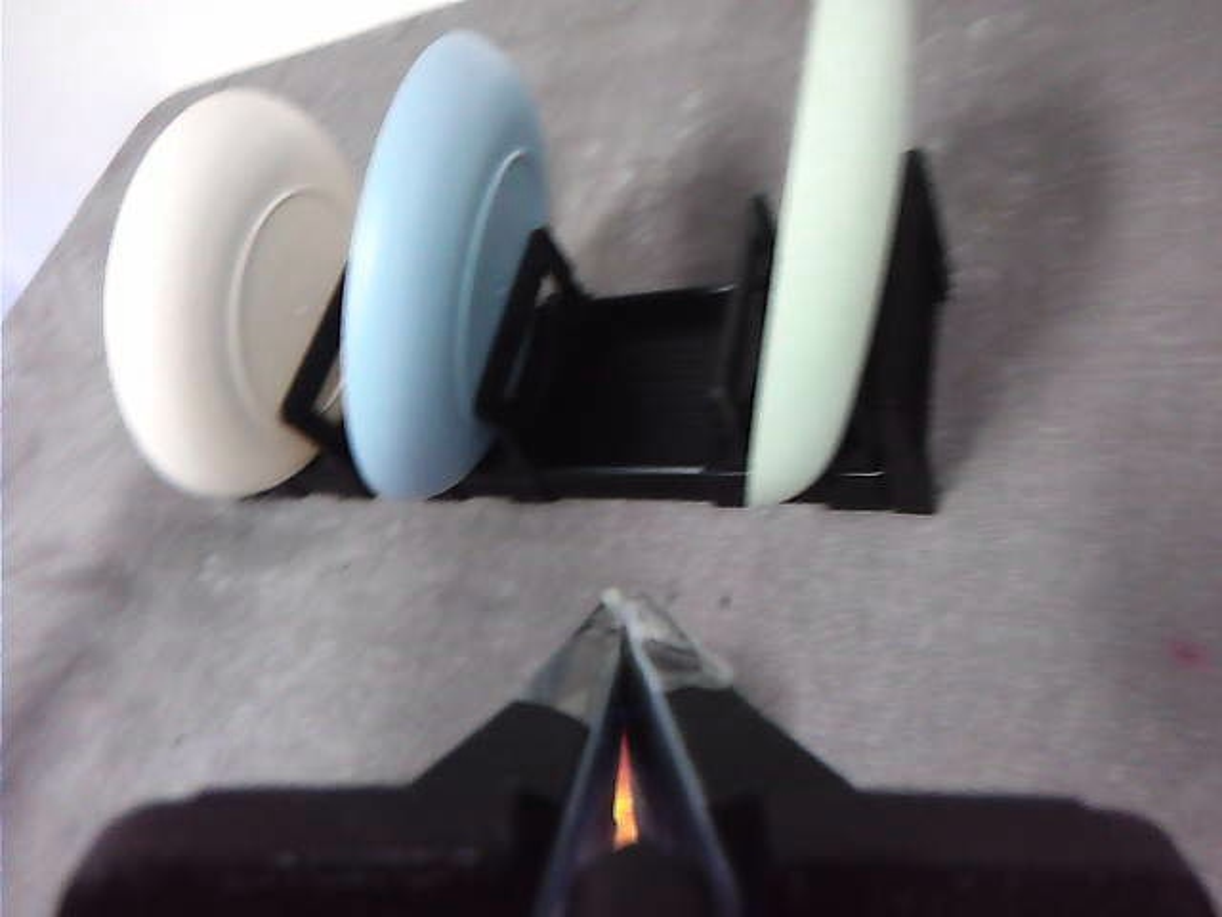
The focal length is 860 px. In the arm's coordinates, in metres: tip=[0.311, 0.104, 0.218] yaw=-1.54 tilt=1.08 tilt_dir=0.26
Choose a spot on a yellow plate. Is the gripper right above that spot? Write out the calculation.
Yellow plate: at (214, 297)
Where the gripper would land: (862, 893)
Error right in the picture ≈ -0.219 m
Error up in the picture ≈ 0.225 m
Picture right, in the arm's axes = (cos(yaw), sin(yaw)) = (cos(-1.54), sin(-1.54)) = (0.031, -1.000)
Picture up, in the arm's axes = (-sin(yaw), cos(yaw)) = (1.000, 0.031)
Move = error right × picture right + error up × picture up = -0.219 × (0.031, -1.000) + 0.225 × (1.000, 0.031) = (0.218, 0.226) m
Target = tip + move = (0.311, 0.104) + (0.218, 0.226) = (0.529, 0.330) m
Distance to move = √(0.218² + 0.226²) = 0.314 m
Lined up (within 0.02 m)? 0.314 ≥ 0.02, so no
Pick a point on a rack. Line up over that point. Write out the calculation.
Rack: at (650, 392)
Where the gripper would land: (862, 893)
Error right in the picture ≈ -0.065 m
Error up in the picture ≈ 0.228 m
Picture right, in the arm's axes = (cos(yaw), sin(yaw)) = (cos(-1.54), sin(-1.54)) = (0.031, -1.000)
Picture up, in the arm's axes = (-sin(yaw), cos(yaw)) = (1.000, 0.031)
Move = error right × picture right + error up × picture up = -0.065 × (0.031, -1.000) + 0.228 × (1.000, 0.031) = (0.226, 0.072) m
Target = tip + move = (0.311, 0.104) + (0.226, 0.072) = (0.537, 0.176) m
Distance to move = √(0.226² + 0.072²) = 0.237 m
Lined up before the move (within 0.02 m)? 0.237 ≥ 0.02, so no
